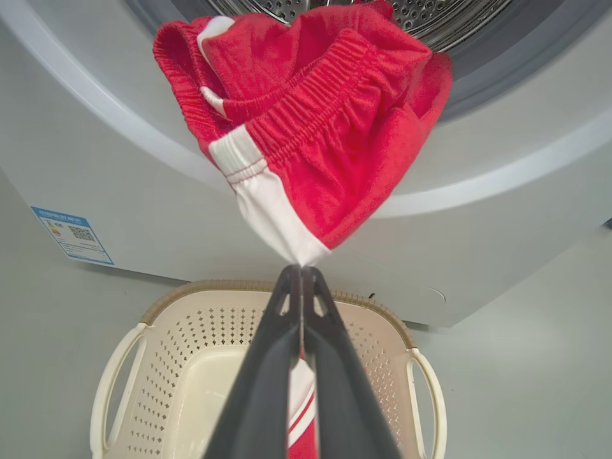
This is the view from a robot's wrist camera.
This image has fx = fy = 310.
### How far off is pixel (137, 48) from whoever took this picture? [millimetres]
about 232 mm

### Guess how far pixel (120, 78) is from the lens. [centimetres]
about 24.6 cm

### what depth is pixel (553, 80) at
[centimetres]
about 20.9 cm

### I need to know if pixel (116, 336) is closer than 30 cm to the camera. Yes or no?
no

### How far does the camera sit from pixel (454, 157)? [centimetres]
about 25.7 cm

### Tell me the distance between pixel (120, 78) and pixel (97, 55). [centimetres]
about 2.0 cm

